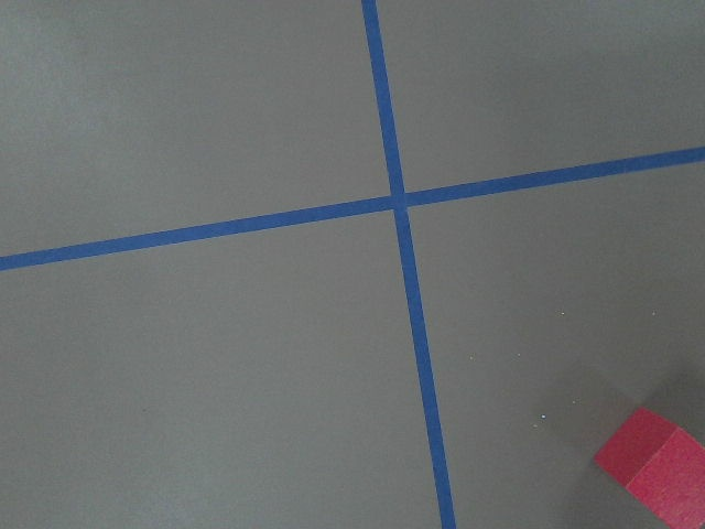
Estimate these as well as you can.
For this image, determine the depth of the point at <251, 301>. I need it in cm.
36.1 centimetres
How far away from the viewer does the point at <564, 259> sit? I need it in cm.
35.4 centimetres
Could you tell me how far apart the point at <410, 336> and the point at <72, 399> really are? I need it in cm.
24.6 centimetres
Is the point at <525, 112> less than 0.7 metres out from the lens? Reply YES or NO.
YES
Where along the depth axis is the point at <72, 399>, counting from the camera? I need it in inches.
14.4 inches
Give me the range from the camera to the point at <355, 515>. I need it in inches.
14.2 inches
